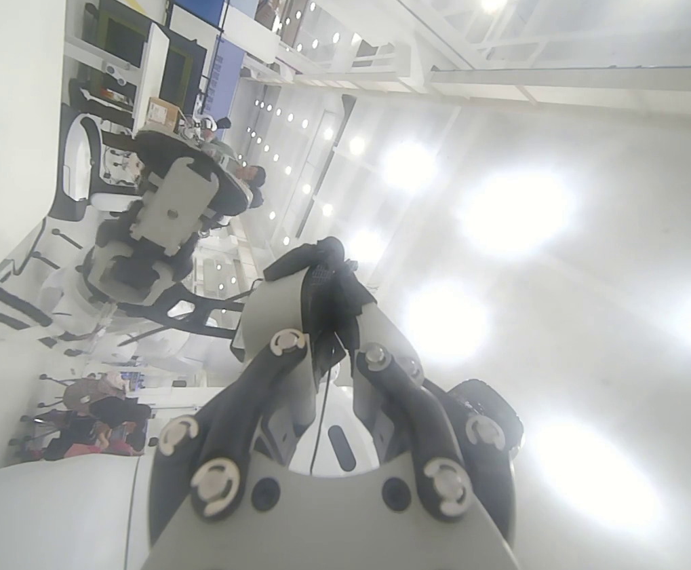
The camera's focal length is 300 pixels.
Relative to the camera, the point at (x=645, y=447) sits at a depth of 9.0 feet.
The camera is separated from the point at (x=525, y=143) by 13.0 feet.
Comparing how far the point at (x=122, y=92) and the point at (x=556, y=561) are from the camera, the farther is the point at (x=556, y=561).
The point at (x=210, y=204) lies at roughly 0.5 feet from the camera.
The z-distance from the camera to the point at (x=684, y=77) is 9.8 feet.
From the viewpoint of this photo, the point at (x=418, y=326) is 14.7 feet away.
The point at (x=684, y=77) lies at a distance from the point at (x=645, y=447) of about 11.6 feet.
